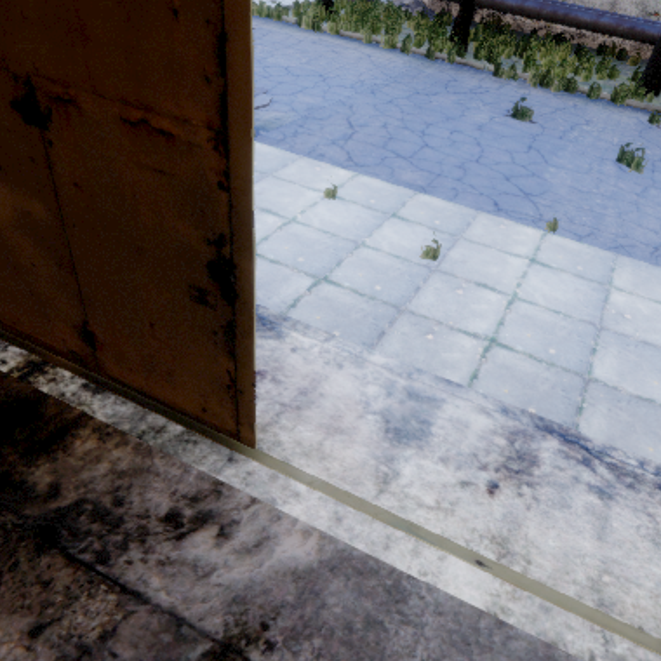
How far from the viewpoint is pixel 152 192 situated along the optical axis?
2980 millimetres

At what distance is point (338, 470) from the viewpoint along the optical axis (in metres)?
3.77

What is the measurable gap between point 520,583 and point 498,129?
10163 millimetres

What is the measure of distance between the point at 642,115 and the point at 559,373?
11357 mm

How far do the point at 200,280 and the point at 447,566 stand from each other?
218 cm

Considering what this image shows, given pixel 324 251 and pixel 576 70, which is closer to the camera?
pixel 324 251

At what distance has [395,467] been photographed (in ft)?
12.8

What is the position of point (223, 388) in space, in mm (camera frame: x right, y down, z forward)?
(-663, 373, 3592)

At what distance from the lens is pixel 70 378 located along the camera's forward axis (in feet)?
13.9

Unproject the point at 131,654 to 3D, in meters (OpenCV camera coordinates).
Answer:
(-0.96, 1.59, 2.77)

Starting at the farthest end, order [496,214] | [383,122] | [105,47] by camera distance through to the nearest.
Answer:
[383,122], [496,214], [105,47]

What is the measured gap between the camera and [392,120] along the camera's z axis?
36.1 feet

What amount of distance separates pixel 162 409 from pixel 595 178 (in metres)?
8.80

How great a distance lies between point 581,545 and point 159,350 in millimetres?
3038

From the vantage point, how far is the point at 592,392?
5.13 meters

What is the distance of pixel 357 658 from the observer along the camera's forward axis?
2.79m

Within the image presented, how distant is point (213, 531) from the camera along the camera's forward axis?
10.9ft

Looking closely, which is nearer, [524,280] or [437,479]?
[437,479]

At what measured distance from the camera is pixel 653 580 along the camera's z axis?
3.31 meters

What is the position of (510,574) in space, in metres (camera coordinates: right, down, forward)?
(1.07, 1.44, 3.16)

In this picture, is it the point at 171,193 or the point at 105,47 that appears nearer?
the point at 105,47

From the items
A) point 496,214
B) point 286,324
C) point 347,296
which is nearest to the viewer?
point 286,324

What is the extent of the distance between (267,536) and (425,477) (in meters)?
1.19
